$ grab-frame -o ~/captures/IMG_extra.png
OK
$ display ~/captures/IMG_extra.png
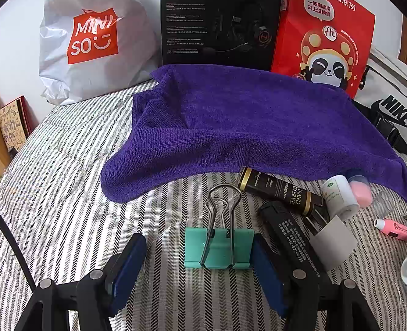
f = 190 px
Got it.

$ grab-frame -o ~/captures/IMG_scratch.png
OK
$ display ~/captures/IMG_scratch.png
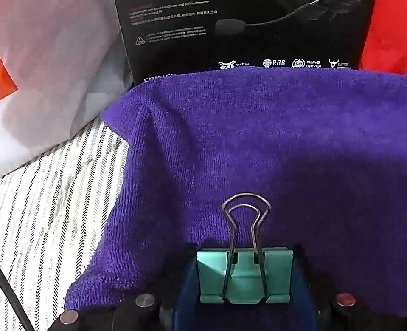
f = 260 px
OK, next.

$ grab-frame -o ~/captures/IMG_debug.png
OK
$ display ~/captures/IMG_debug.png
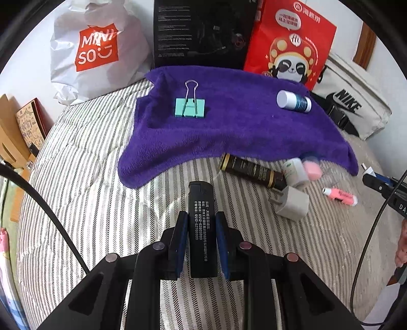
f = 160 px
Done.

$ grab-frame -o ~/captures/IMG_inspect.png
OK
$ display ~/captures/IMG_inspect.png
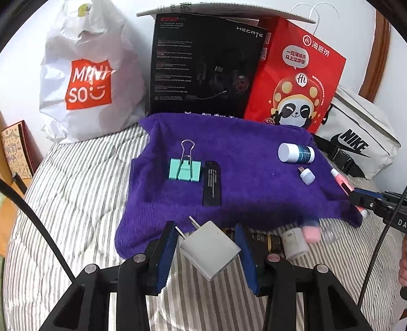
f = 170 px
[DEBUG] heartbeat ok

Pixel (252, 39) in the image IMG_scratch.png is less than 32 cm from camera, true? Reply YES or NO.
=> YES
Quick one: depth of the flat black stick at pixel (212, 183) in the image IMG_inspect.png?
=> 21.6 cm
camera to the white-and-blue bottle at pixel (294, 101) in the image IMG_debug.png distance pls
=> 23.5 cm
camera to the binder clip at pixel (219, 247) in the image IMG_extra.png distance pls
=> 10.1 cm
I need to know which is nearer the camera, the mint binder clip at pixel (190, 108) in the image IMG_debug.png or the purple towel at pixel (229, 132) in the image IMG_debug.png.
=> the purple towel
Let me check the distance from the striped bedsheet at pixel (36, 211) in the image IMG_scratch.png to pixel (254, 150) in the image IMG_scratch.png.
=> 16.4 cm
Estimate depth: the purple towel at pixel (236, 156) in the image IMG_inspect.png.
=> 28.5 cm
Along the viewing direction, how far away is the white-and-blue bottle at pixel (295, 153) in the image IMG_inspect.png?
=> 27.7 cm
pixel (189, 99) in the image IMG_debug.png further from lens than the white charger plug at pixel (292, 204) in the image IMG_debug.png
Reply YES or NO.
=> YES
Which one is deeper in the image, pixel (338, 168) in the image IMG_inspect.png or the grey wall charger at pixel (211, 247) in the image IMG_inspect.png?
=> pixel (338, 168) in the image IMG_inspect.png
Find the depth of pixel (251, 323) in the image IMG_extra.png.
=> 7.7 cm
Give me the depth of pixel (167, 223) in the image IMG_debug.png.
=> 13.8 cm
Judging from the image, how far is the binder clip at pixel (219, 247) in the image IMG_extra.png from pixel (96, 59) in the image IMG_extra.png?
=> 29.7 cm
